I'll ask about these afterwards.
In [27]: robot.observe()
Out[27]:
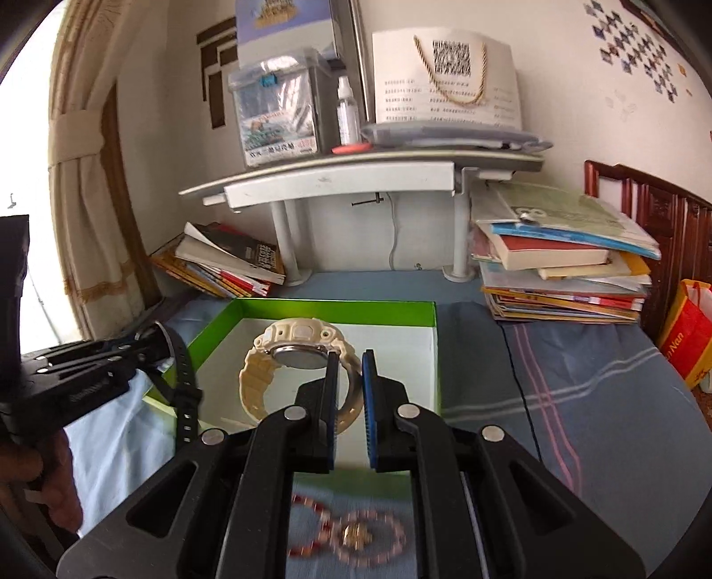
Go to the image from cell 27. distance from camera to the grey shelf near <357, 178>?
9.8 inches.
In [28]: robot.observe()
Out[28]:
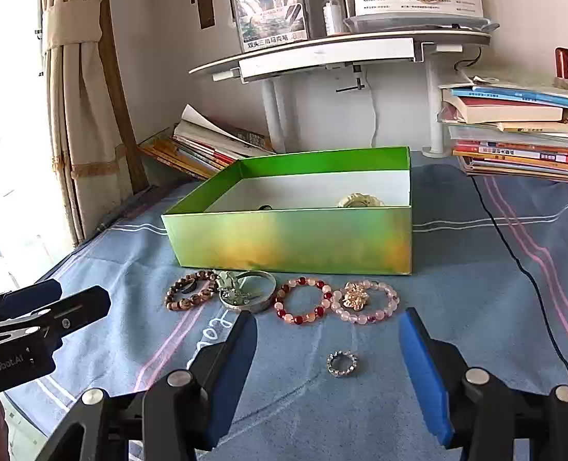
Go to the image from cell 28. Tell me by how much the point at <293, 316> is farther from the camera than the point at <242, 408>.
2.8 inches.
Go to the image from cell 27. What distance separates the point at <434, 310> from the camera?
12.0 inches.
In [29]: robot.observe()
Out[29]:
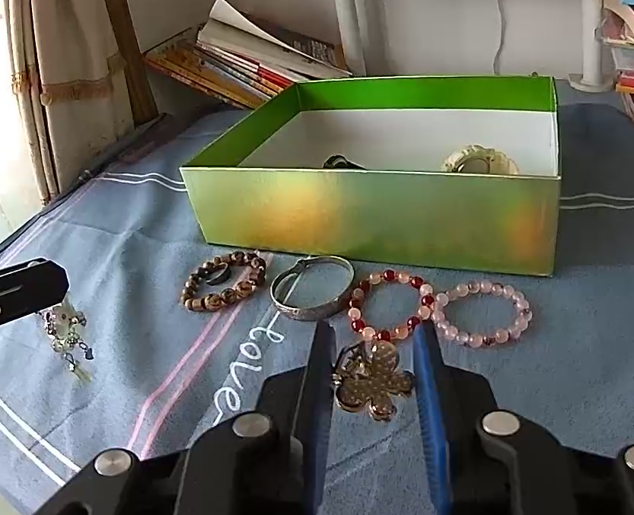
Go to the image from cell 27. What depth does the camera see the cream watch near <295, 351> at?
4.9 inches.
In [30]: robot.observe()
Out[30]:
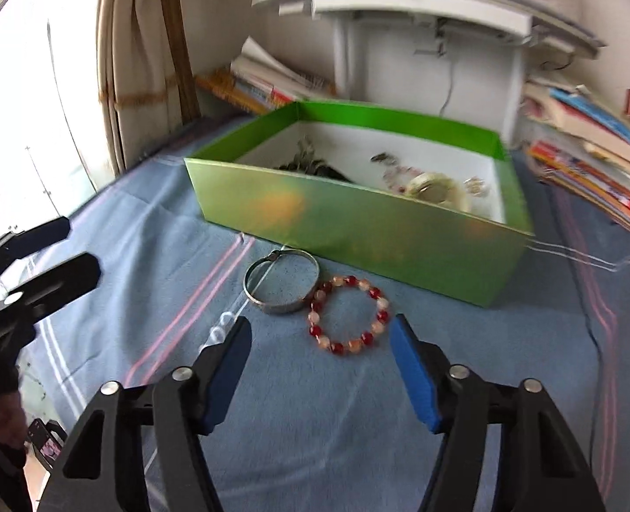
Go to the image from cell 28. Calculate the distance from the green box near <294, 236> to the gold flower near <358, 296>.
3.3 inches.
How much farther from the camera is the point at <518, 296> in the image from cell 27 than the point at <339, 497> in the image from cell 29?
6.6 inches.
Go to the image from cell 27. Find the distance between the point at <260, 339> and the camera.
5.3 inches.
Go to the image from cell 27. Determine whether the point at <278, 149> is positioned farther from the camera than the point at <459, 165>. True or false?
True.
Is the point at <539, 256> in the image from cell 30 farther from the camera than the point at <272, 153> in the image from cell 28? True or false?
False.
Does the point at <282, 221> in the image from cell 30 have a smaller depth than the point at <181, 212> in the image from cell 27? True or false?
True.
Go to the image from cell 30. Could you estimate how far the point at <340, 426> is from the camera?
5.0 inches.
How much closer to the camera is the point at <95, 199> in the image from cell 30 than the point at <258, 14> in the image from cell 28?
5.2 inches.
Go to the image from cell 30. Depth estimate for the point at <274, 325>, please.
7.0 inches.
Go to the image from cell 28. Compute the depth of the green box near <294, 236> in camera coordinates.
12.0 inches.
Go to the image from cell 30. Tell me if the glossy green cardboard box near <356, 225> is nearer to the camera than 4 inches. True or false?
False.
